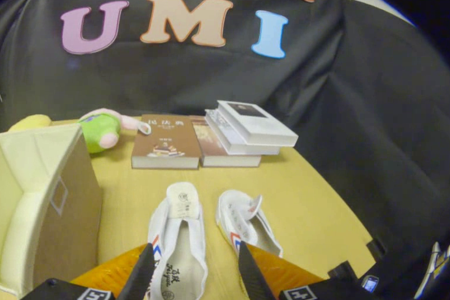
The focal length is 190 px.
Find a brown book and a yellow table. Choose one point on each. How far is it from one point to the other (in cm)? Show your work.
Brown book: pixel (165, 142), depth ~ 51.0 cm
Yellow table: pixel (307, 212), depth ~ 40.4 cm
Gap in the image plane ~ 40.6 cm
Depth gap = 51.0 - 40.4 = 10.6 cm
Distance = sqrt(gap in the image plane**2 + depth gap**2) = sqrt(40.6**2 + 10.6**2) = 42.0 cm
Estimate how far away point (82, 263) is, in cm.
18.6
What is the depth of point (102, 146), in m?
0.410
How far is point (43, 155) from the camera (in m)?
0.258
